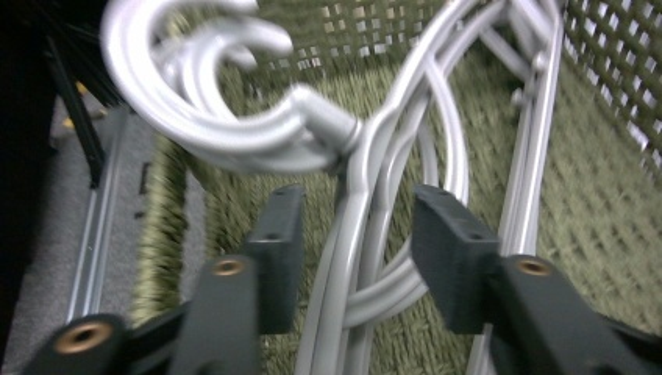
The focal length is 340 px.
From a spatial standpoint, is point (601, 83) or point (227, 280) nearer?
point (227, 280)

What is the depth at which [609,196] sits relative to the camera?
20.1 cm

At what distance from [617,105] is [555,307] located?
237 millimetres

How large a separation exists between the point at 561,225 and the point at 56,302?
1296 millimetres

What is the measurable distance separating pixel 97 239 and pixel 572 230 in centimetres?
127.3

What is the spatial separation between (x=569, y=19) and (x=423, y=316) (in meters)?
0.243

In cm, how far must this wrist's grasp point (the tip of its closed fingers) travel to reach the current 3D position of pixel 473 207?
12.3

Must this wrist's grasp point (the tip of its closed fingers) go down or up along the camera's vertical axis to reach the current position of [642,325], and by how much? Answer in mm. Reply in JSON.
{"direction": "down", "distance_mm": 62}

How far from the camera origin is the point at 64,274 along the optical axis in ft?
3.431

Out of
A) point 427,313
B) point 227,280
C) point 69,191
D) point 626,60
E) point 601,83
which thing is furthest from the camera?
point 69,191

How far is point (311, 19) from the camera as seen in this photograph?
24.2 centimetres

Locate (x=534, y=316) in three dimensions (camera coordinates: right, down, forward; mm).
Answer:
(32, 20, 52)

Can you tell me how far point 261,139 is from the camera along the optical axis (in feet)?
0.366

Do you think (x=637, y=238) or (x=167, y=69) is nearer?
(x=167, y=69)

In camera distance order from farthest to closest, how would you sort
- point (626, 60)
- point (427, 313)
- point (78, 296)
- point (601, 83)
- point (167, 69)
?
point (78, 296)
point (601, 83)
point (626, 60)
point (427, 313)
point (167, 69)

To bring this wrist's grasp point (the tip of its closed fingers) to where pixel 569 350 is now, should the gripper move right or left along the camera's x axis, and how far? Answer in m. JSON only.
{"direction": "right", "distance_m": 0.023}

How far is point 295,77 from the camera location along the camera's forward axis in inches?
10.75

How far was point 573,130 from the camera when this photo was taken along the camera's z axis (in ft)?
0.736

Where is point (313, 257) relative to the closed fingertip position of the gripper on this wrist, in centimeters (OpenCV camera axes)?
(-2.1, 3.4, 8.9)

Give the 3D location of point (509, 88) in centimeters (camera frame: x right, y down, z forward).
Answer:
(13.1, -7.3, 24.7)

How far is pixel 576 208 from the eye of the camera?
0.200 meters

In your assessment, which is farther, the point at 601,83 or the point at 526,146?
the point at 601,83

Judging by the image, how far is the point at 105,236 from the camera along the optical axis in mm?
1090

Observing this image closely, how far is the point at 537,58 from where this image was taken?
0.696 ft

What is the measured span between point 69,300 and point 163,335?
4.105 ft

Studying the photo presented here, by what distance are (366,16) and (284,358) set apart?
23.3cm

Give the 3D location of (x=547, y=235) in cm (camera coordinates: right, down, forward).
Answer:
(12.5, 2.8, 19.5)
